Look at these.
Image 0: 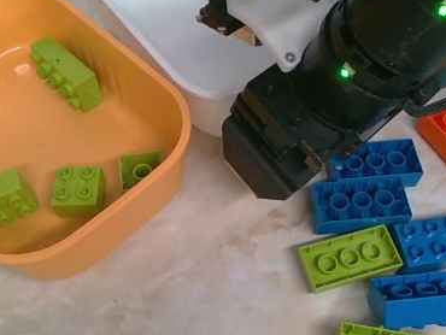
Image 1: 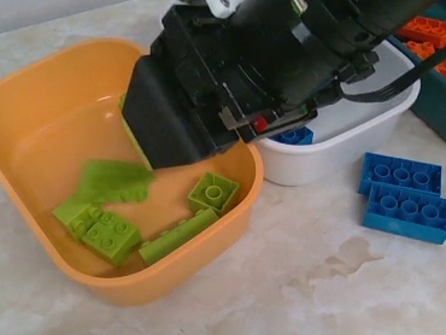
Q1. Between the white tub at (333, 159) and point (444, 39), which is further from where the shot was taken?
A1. Point (444, 39)

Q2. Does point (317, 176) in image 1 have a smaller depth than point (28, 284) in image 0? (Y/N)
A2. N

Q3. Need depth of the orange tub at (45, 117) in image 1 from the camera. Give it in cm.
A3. 45.7 centimeters

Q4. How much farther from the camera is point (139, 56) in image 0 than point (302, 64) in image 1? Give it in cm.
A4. 12.8 centimeters

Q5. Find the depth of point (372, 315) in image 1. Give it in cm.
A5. 33.4 centimeters

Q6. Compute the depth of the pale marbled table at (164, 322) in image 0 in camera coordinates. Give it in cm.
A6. 30.3 centimeters

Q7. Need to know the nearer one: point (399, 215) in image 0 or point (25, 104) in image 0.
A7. Point (399, 215) in image 0

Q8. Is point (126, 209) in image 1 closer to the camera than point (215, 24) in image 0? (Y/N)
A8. N

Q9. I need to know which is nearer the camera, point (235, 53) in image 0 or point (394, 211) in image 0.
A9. Point (394, 211) in image 0

